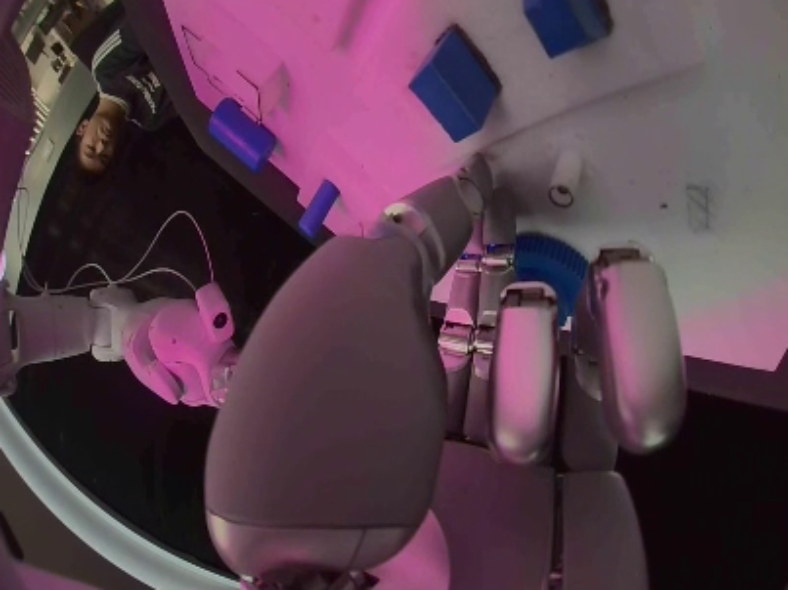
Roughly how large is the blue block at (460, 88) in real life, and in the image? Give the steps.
Actual span ≈ 2.1 cm
Edges: (430, 53), (484, 117)
Span in the image = sqrt((484 - 430)^2 + (117 - 53)^2) = 84 px
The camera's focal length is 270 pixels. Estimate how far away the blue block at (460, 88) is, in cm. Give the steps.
Distance = focal length * actual span / span in the image = 270 * 2.1 / 84 = 6.8 cm
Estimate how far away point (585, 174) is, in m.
0.086
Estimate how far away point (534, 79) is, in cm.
6.4
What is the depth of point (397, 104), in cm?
10.0
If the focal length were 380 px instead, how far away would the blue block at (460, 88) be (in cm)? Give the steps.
Distance = focal length * actual span / span in the image = 380 * 2.1 / 84 = 9.5 cm
